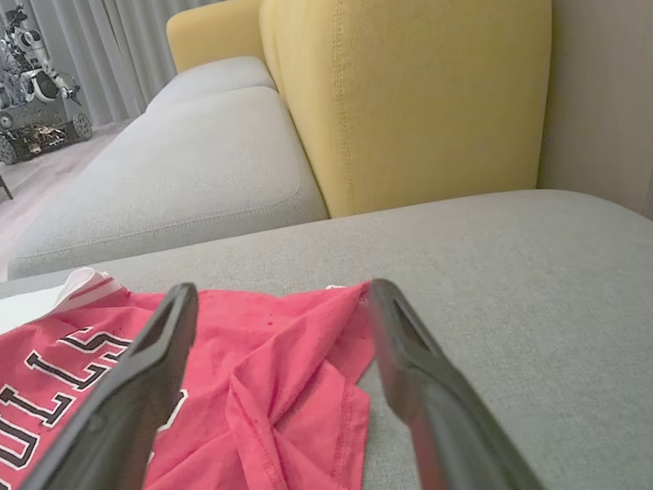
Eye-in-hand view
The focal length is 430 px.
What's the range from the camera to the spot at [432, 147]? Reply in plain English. The depth is 61.2 centimeters.
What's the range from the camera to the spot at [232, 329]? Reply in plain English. The depth is 31.0 centimeters.
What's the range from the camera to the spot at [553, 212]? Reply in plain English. The depth is 47.4 centimeters.
